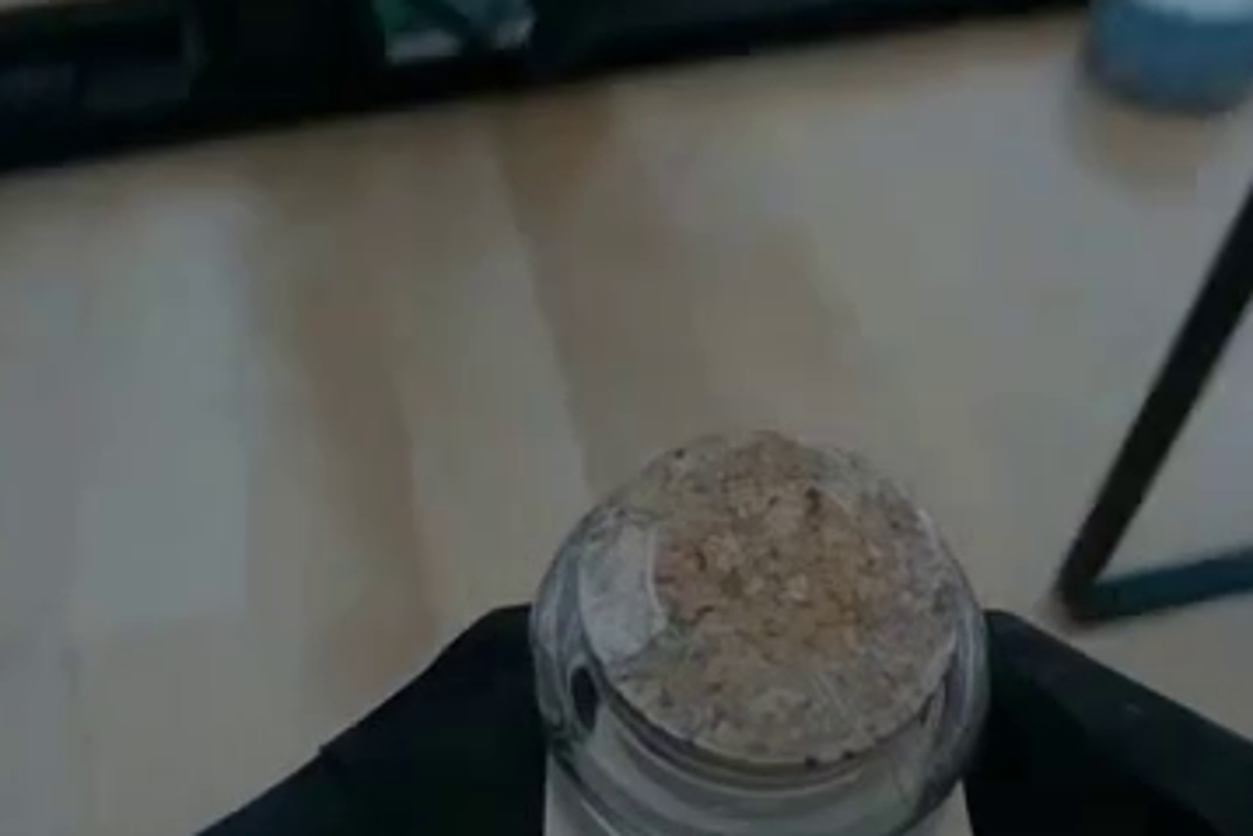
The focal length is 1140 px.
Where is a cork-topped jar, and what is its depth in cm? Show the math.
Pixel: (757, 613)
Edge pixels: (556, 561), (925, 831)
Apparent size = √((925 − 556)² + (831 − 561)²) = 457 px
Physical size ≈ 3.8 cm
Distance = focal length × physical size ÷ apparent size = 1140 × 3.8 ÷ 457 = 9.5 cm
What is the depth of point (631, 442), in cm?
30.0
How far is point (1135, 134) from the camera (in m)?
0.381
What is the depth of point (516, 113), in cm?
39.3
